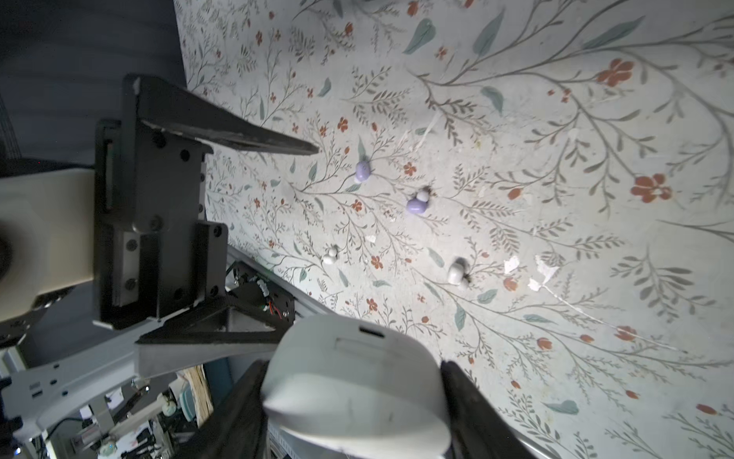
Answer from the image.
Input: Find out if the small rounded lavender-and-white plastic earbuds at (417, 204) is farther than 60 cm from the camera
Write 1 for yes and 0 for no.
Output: 0
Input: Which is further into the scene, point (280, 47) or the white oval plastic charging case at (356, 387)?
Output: point (280, 47)
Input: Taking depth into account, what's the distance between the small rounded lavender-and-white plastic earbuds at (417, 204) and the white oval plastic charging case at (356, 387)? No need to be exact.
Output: roughly 22 cm
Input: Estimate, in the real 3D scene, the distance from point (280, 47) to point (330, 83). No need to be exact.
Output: roughly 11 cm
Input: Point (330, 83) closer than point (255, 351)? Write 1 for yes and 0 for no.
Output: 0
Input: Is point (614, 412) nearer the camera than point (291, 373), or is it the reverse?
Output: point (291, 373)
